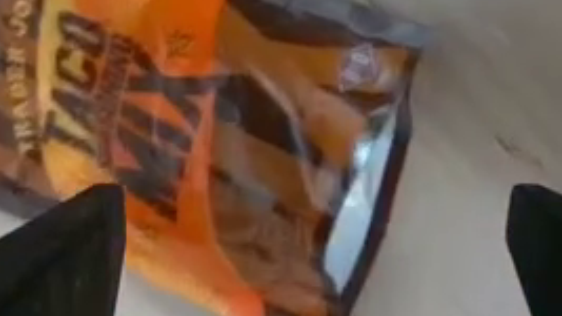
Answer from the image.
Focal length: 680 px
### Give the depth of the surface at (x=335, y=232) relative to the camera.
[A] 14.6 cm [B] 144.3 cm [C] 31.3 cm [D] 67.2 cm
[A]

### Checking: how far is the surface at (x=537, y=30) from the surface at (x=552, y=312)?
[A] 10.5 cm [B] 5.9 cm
[B]

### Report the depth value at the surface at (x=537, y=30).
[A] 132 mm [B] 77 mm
[A]

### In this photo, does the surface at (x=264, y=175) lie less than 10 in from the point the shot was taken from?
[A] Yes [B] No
[A]

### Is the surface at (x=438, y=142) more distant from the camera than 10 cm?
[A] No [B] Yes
[B]

